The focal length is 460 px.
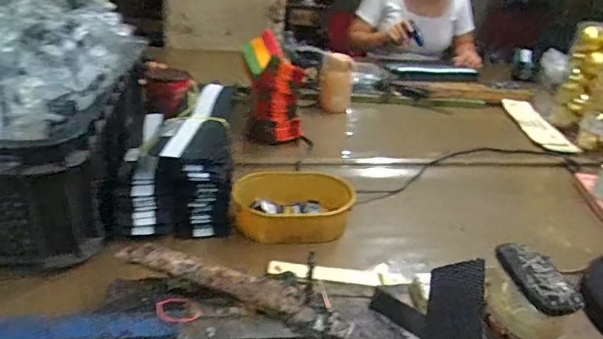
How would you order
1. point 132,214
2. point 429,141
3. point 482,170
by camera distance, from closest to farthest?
point 132,214 → point 482,170 → point 429,141

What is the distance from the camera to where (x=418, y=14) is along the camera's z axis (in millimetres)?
1870

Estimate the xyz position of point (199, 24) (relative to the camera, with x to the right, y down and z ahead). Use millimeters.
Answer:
(-363, -514, 1652)

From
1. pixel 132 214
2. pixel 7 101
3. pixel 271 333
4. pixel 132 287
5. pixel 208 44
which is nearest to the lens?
pixel 271 333

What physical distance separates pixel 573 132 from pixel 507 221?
1.769 ft

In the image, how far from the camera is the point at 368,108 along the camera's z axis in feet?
4.271

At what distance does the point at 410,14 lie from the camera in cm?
188.5

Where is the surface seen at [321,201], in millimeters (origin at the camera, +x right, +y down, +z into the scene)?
(34, 54, 776)

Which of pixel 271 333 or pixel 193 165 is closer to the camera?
pixel 271 333

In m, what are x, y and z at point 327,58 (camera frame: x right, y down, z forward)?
(0.069, -0.292, 1.222)

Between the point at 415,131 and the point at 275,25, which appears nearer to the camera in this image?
the point at 415,131

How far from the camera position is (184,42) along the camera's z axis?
5.471 ft

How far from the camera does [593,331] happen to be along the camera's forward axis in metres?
0.584

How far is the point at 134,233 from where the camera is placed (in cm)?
67.3

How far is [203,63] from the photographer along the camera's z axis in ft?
5.609

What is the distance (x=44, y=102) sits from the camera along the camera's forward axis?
1.989ft

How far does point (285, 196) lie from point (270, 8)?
106.6 cm

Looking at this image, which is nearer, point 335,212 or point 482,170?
point 335,212

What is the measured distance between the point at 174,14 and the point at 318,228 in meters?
1.199

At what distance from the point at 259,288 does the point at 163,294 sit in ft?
0.403

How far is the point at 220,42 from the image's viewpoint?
5.560 ft

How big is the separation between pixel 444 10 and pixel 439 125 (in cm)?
75.7

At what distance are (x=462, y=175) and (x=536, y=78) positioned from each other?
87.5cm
